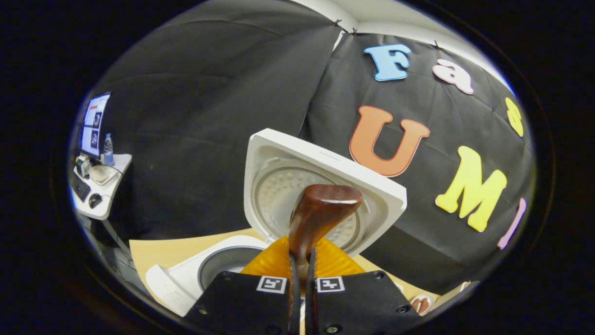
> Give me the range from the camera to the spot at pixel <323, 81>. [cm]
73.5
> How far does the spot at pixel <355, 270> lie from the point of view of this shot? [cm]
7.4
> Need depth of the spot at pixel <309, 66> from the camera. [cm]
67.4
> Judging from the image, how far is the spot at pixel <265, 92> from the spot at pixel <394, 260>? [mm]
1033
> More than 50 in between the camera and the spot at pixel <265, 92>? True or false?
false
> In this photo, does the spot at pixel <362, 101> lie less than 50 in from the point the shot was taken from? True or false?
true
